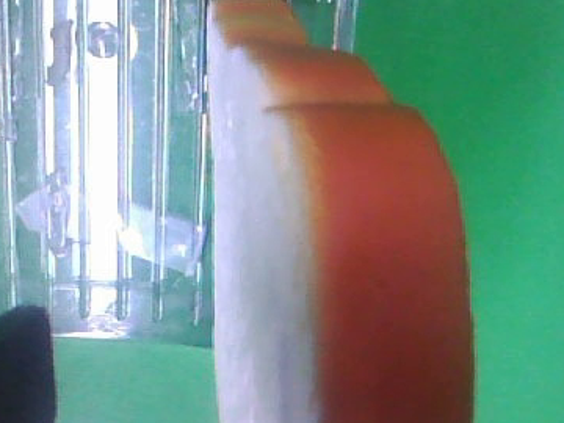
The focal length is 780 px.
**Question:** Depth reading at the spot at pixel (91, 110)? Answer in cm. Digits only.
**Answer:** 23.0

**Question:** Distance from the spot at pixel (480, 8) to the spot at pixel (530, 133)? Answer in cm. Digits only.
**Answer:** 4.0

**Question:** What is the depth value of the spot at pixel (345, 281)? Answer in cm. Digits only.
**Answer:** 9.9

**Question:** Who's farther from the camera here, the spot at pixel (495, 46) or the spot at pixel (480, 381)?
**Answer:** spot at pixel (480, 381)

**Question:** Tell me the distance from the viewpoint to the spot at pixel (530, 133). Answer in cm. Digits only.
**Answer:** 22.6

